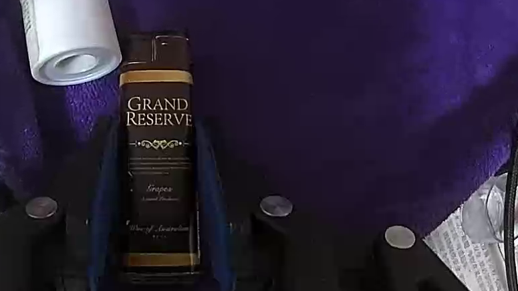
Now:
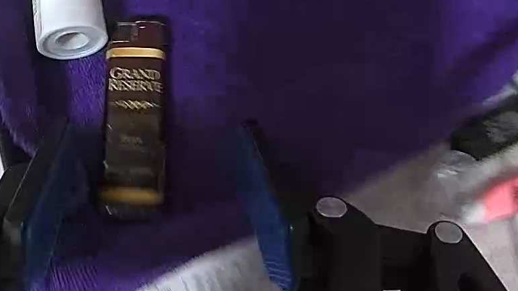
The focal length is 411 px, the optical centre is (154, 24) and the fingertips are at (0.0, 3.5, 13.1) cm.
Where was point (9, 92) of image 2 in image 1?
out of view
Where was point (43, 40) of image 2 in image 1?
[41, 63]
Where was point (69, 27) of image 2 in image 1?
[73, 49]
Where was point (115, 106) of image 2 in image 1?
[136, 146]
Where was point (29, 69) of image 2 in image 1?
[25, 91]
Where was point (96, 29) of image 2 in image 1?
[109, 49]
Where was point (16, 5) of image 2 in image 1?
out of view
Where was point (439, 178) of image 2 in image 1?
[488, 201]
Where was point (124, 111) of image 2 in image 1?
[147, 153]
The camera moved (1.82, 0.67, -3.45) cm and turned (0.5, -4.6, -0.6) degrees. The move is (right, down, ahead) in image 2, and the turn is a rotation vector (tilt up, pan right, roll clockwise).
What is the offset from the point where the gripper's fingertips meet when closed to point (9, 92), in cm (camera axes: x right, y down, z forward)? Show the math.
Same point in image 1: out of view, so can't triangulate
Estimated depth ≈ 13.7 cm
Right of the camera ≈ -5.1 cm
Down from the camera ≈ 2.4 cm
From the fingertips = (right, down, depth) - fingertips = (-5.1, 2.4, 13.7) - (0.0, 3.5, 13.1) = (-5.1, -1.1, 0.6) cm
Between the fingers? no
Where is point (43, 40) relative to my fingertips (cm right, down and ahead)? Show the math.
Same point in image 1: (41, 63)
Lens distortion: small
Without the rotation = (41, 63) rotated by (-0.5, 4.6, 0.6) degrees = (75, 65)
Shift in x = 75 - 43 = 32 px
Pixels from centre = 75 - 154 = -79 px
Depth = (focal length * move right - pixels from centre * move ahead) / shift = (411 * 1.82 - (-79) * (-3.45)) / 32 = (748.02 - 272.55) / 32 = 475.47 / 32 = 14.9 cm
Right of the camera = (x - centre x) * depth / focal length = (43 - 154) * 14.9 / 411 = -4.0 cm
Down from the camera = (y - centre y) * depth / focal length = (40 - 24) * 14.9 / 411 = 0.6 cm
From the fingertips = (right, down, depth) - fingertips = (-4.0, 0.6, 14.9) - (0.0, 3.5, 13.1) = (-4.0, -2.9, 1.8) cm
Between the fingers? no
